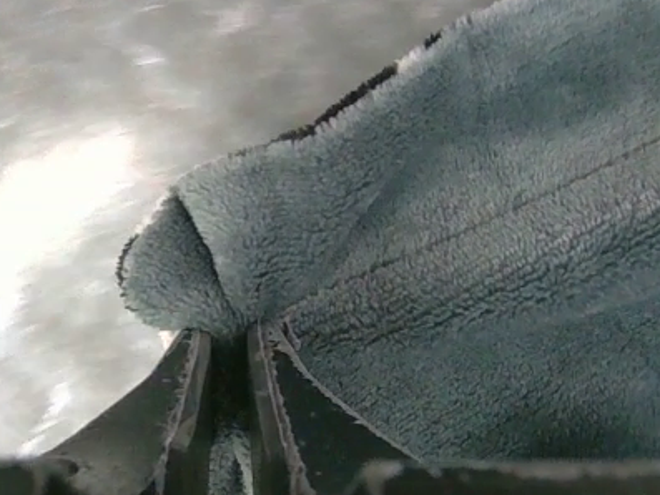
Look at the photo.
Question: How far does the camera sit from point x=519, y=381? Reply in plain English.
Answer: Along the camera's viewing axis, point x=519, y=381 is 16.5 centimetres out.

Question: Tell me the distance from the camera to point x=313, y=206. Reply in plain English.
Answer: In camera coordinates, point x=313, y=206 has a depth of 14.9 centimetres.

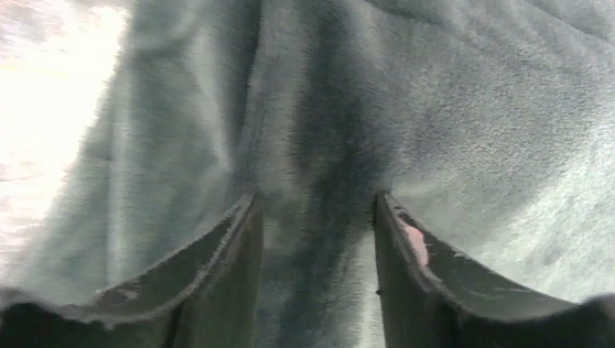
Question: How far does the camera sit from point x=433, y=107? Reply in plain English.
Answer: Along the camera's viewing axis, point x=433, y=107 is 16.5 centimetres out.

Question: Tell me the distance from the camera to point x=136, y=189. Reply in plain English.
Answer: In camera coordinates, point x=136, y=189 has a depth of 20.0 centimetres.

